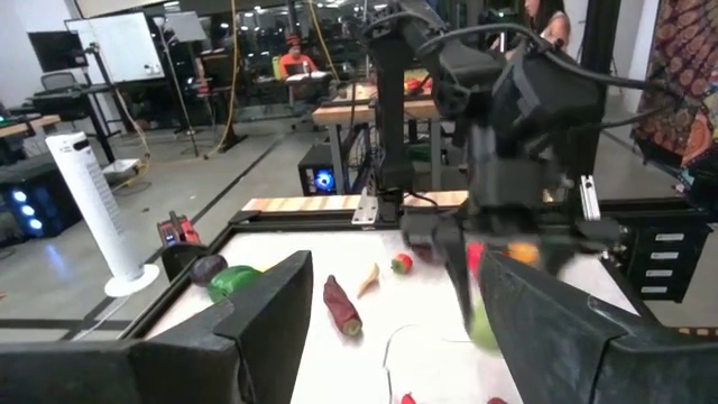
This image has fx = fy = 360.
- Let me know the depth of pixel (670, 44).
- 2.669 m.
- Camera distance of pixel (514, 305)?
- 0.085 m.
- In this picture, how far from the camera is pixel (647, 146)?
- 2.996 m.
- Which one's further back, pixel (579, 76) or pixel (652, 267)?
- Pixel (652, 267).
